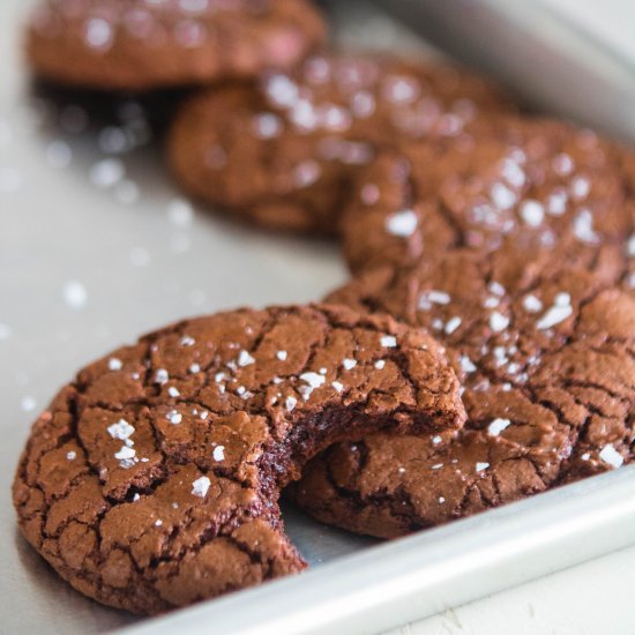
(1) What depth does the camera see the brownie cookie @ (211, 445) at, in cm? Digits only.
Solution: 23.1
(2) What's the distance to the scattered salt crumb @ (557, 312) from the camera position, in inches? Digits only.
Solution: 10.0
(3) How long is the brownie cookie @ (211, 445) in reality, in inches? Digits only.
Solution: 2.9
